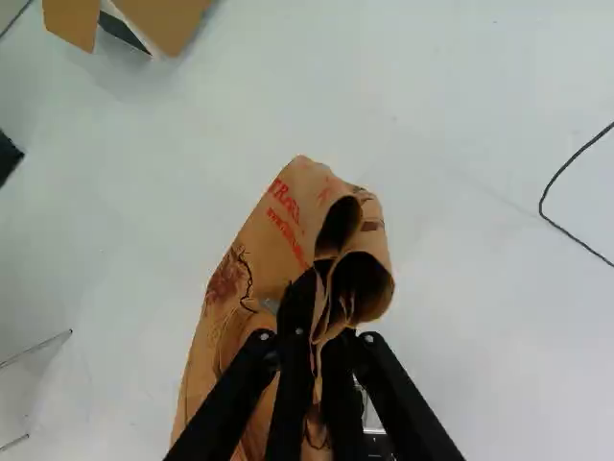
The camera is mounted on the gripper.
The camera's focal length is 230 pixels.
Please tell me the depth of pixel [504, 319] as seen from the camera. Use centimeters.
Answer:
Roughly 91.9 centimeters
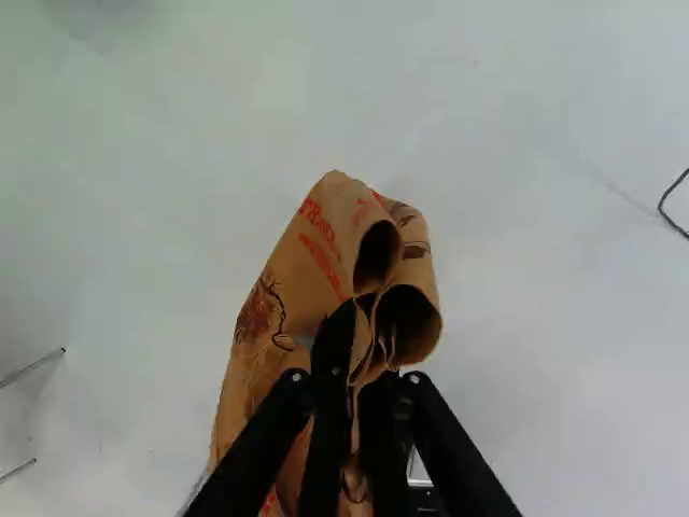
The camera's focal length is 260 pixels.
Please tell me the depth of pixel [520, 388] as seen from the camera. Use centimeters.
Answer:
Roughly 86.1 centimeters
